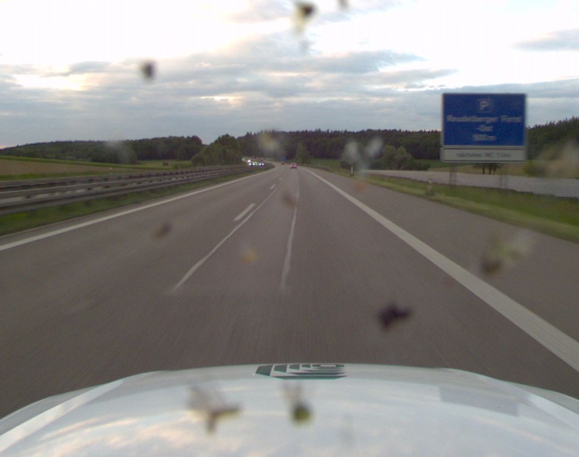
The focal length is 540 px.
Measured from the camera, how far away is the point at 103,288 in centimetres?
684

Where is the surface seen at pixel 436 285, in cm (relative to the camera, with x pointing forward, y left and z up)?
(666, -178, -66)

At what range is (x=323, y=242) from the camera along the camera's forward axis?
10.3 m

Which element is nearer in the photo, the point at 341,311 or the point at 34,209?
the point at 341,311

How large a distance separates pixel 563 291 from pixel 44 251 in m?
8.29

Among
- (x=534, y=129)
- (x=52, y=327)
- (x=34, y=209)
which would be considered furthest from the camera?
(x=534, y=129)

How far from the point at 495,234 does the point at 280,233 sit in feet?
14.4

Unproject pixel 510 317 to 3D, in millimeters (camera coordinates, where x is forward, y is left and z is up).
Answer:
(5363, -2142, -830)

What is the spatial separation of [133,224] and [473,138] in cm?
1734

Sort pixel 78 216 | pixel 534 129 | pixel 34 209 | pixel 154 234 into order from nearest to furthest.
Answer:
pixel 154 234 → pixel 34 209 → pixel 78 216 → pixel 534 129

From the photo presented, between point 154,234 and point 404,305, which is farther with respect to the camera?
point 154,234

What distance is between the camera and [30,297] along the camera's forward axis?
6391mm

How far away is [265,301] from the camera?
20.3ft

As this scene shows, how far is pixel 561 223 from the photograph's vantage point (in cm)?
1245

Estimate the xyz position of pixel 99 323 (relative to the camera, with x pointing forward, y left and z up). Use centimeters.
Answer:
(541, 183, -88)

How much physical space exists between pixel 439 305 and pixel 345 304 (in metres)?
0.98

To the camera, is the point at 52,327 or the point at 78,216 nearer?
the point at 52,327

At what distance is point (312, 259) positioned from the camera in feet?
28.0

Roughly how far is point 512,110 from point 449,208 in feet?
34.5

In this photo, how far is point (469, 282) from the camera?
6.82 metres

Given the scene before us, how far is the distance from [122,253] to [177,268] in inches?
75.0

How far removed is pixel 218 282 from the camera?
23.3ft

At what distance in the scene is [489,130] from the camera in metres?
25.0
